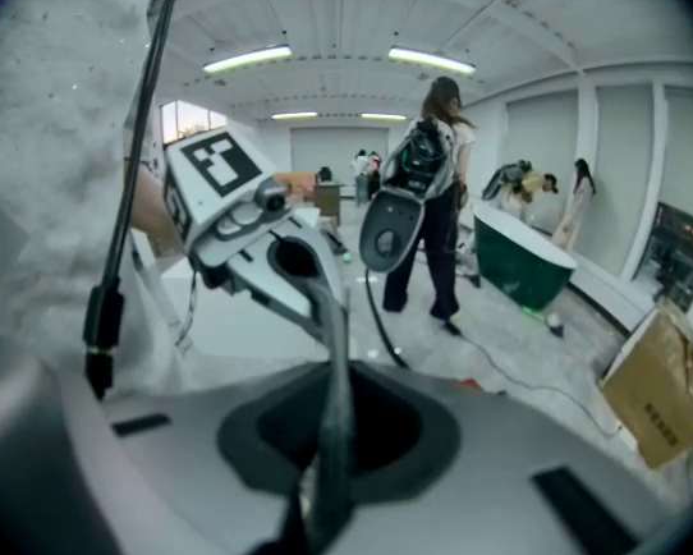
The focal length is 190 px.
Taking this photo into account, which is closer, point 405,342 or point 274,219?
point 274,219

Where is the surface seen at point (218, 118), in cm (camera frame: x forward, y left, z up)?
(373.9, 357.0, 439.4)

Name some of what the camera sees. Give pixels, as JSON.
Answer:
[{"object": "black cable", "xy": [100, 322]}]

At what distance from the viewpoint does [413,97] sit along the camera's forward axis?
348.6cm

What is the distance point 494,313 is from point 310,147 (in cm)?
719.6

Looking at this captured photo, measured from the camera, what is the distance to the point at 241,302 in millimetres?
865

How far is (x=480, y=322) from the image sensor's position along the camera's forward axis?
1.310 m

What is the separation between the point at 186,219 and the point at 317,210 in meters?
1.977

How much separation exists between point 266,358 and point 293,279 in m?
1.099

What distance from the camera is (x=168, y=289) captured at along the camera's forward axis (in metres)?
0.785

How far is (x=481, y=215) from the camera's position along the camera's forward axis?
5.996 feet

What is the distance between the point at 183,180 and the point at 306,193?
6915 millimetres

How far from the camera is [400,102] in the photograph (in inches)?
153.73

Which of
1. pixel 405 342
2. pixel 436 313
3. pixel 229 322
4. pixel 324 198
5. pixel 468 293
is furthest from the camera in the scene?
pixel 324 198

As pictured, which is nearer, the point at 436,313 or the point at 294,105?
the point at 436,313

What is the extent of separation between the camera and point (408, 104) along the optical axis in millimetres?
3902

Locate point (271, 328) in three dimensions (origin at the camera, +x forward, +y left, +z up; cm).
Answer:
(96.0, 39.1, -26.8)

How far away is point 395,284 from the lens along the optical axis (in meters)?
1.376
